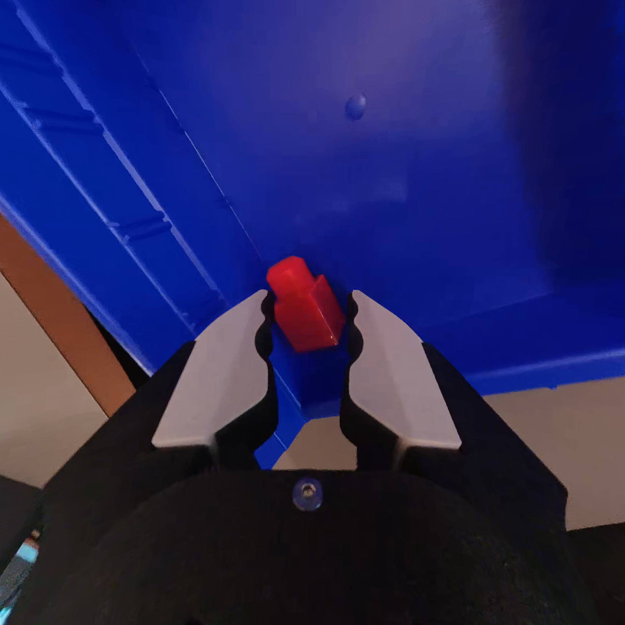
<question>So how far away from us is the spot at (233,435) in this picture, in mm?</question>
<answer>Roughly 65mm from the viewpoint.</answer>
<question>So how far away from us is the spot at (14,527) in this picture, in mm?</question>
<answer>Roughly 428mm from the viewpoint.</answer>
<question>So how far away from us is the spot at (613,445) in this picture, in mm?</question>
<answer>Roughly 181mm from the viewpoint.</answer>
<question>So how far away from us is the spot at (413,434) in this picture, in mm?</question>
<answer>Roughly 64mm from the viewpoint.</answer>
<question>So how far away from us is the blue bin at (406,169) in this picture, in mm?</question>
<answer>Roughly 135mm from the viewpoint.</answer>
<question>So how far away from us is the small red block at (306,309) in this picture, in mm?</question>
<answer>Roughly 154mm from the viewpoint.</answer>
